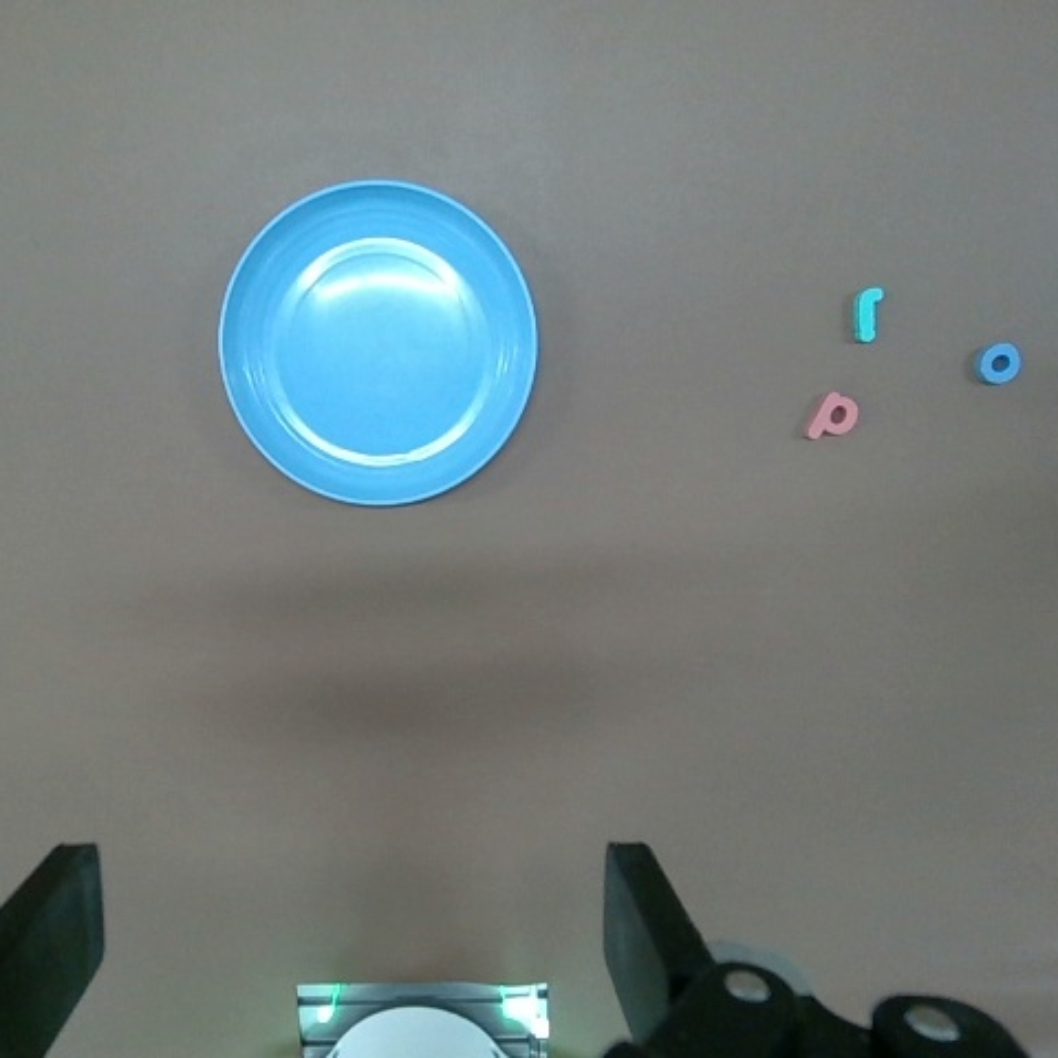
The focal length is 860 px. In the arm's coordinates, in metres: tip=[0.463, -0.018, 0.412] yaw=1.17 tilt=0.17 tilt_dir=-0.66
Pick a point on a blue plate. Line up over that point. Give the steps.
Blue plate: at (375, 340)
Going straight down, the gripper lands at: (419, 481)
Offset right in the image ≈ -0.027 m
Offset up in the image ≈ 0.089 m
Image right, in the arm's axes = (cos(yaw), sin(yaw)) = (cos(1.17), sin(1.17)) = (0.390, 0.921)
Image up, in the arm's axes = (-sin(yaw), cos(yaw)) = (-0.921, 0.390)
Move = offset right · image right + offset up · image up = -0.027 · (0.390, 0.921) + 0.089 · (-0.921, 0.390) = (-0.092, 0.010) m
New position = tip + move = (0.463, -0.018) + (-0.092, 0.010) = (0.371, -0.008) m
Distance to move = √((-0.092)² + 0.010²) = 0.093 m
Already lined up (within 0.02 m)? 0.093 ≥ 0.02, so no
